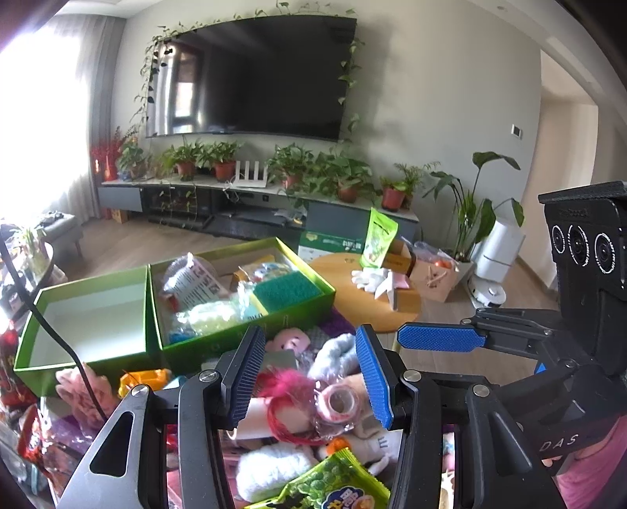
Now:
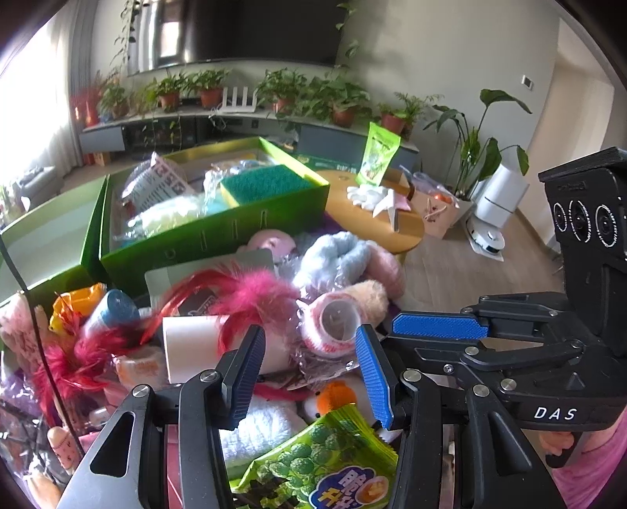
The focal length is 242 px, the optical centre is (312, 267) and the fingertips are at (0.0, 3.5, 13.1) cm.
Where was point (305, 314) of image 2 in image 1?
[318, 397]
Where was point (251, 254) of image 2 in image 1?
[280, 355]
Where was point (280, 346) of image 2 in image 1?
[303, 417]
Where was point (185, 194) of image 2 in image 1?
[221, 294]
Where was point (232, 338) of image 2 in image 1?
[275, 412]
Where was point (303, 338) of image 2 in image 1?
[318, 412]
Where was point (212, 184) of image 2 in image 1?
[245, 294]
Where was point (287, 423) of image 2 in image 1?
[308, 461]
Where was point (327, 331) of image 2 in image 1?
[333, 408]
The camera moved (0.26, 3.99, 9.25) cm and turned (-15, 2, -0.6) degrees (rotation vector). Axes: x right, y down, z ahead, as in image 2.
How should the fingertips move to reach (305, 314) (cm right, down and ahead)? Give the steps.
Same point in image 1: (318, 397)
Lens distortion: too large to triangulate
Depth by eye ~ 14.3 cm
Right of the camera = (x - centre x) * depth / focal length = (305 - 312) * 14.3 / 242 = -0.4 cm
Down from the camera = (y - centre y) * depth / focal length = (314 - 267) * 14.3 / 242 = 2.8 cm
From the fingertips = (right, down, depth) - fingertips = (-0.4, 2.8, 14.3) - (0.0, 3.5, 13.1) = (-0.4, -0.7, 1.2) cm
If I closed now, would that point be between the fingertips? maybe
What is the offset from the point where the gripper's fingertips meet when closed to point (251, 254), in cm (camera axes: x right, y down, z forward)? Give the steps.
Same point in image 1: (280, 355)
Lens distortion: too large to triangulate
Depth by eye ~ 20.6 cm
Right of the camera = (x - centre x) * depth / focal length = (251 - 312) * 20.6 / 242 = -5.2 cm
Down from the camera = (y - centre y) * depth / focal length = (254 - 267) * 20.6 / 242 = -1.1 cm
From the fingertips = (right, down, depth) - fingertips = (-5.2, -1.1, 20.6) - (0.0, 3.5, 13.1) = (-5.2, -4.6, 7.5) cm
If I closed now, would that point be between the fingertips? no
